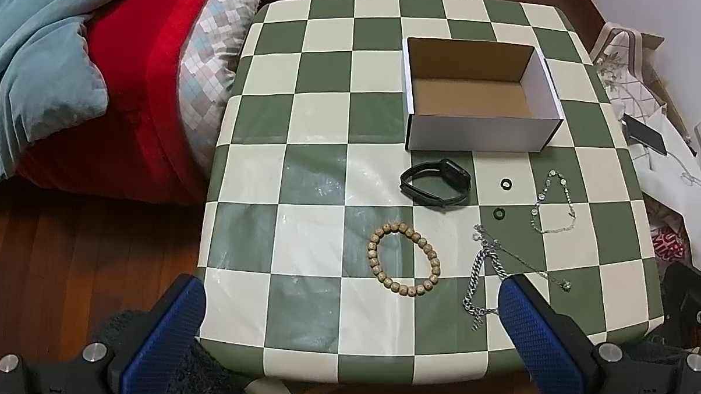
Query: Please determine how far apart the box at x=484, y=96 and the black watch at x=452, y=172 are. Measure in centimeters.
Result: Approx. 14.6 centimetres
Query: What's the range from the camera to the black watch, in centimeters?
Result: Approx. 38.3 centimetres
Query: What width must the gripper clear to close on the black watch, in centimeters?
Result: Approx. 7.7 centimetres
